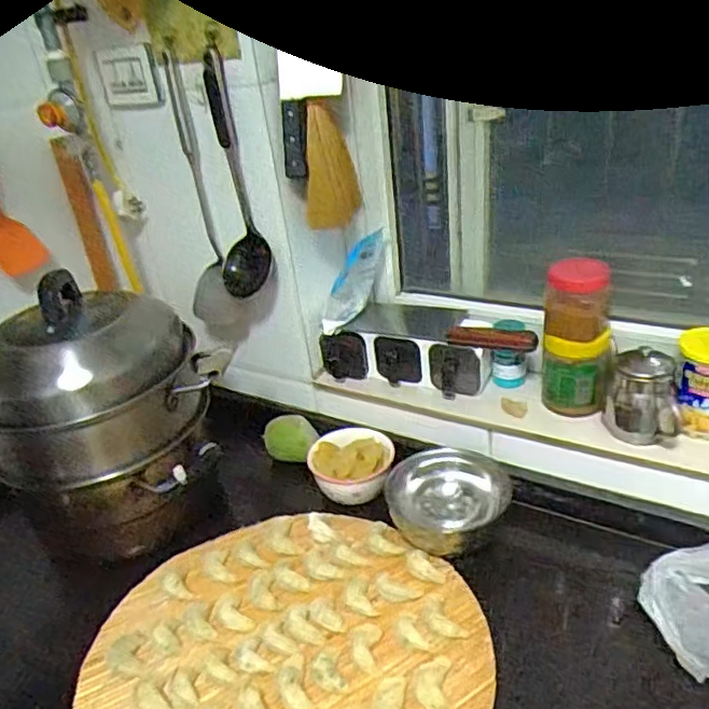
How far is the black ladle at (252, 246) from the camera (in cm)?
90.1
